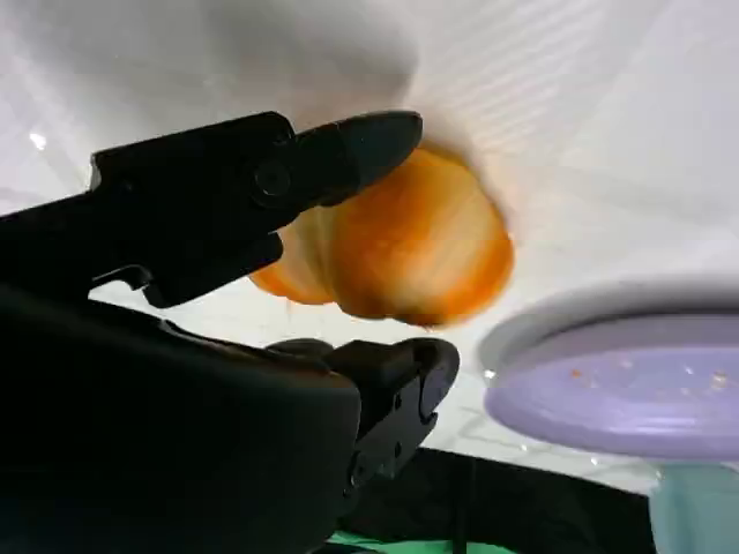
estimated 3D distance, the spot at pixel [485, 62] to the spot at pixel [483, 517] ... 83.0 centimeters
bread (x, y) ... [404, 247]
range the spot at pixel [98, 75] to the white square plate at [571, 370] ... Not found
